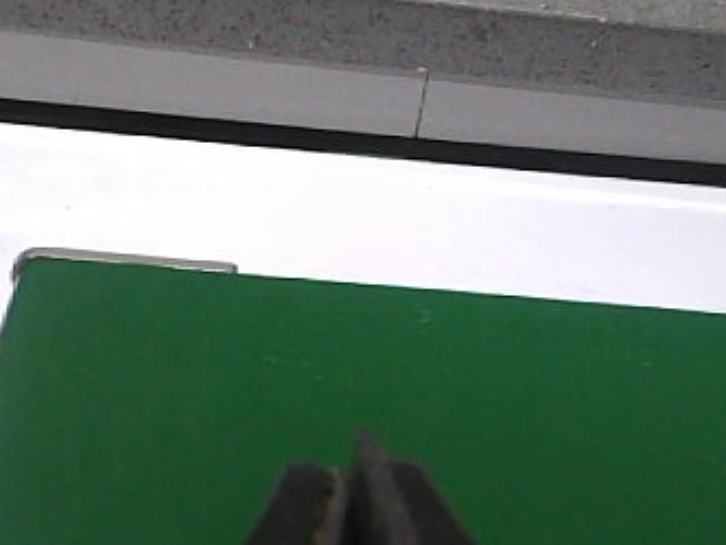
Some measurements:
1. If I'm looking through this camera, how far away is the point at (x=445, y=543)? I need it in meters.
0.091 m.
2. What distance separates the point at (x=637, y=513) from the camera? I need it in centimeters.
34.1 cm.
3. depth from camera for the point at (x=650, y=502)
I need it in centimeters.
34.5 cm.
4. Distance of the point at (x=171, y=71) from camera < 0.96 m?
Yes.
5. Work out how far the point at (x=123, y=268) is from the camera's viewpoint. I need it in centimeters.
39.0 cm.
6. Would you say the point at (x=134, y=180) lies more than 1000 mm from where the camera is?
No.
